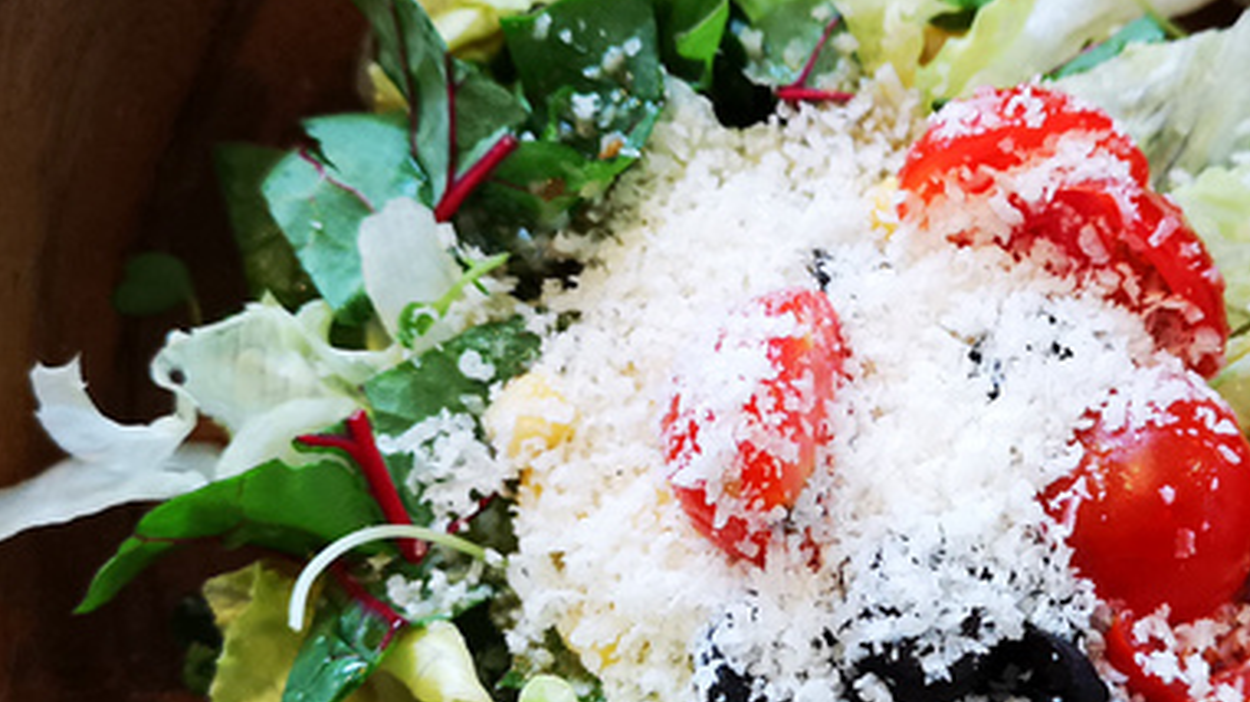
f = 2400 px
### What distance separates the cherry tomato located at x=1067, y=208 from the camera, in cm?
I'd estimate 25.8 cm.

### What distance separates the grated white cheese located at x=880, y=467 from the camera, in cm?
I'd estimate 24.8 cm.

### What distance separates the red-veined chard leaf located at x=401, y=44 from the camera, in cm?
I'd estimate 27.4 cm.

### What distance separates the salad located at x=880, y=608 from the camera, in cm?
I'd estimate 24.2 cm.

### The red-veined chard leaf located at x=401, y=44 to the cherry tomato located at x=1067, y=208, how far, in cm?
approx 7.9 cm

